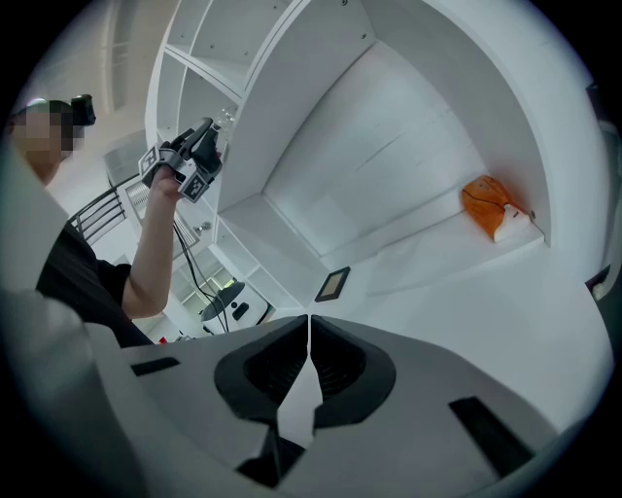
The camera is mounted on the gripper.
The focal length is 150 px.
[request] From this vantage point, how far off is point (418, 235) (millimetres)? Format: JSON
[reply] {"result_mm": 381}
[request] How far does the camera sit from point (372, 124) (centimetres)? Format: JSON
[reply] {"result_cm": 30.9}
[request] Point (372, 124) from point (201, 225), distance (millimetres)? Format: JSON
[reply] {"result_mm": 866}
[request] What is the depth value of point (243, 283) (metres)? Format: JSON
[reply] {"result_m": 1.278}
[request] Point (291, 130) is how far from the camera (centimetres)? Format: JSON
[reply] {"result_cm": 38.9}
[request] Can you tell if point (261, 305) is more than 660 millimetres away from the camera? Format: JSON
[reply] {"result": true}
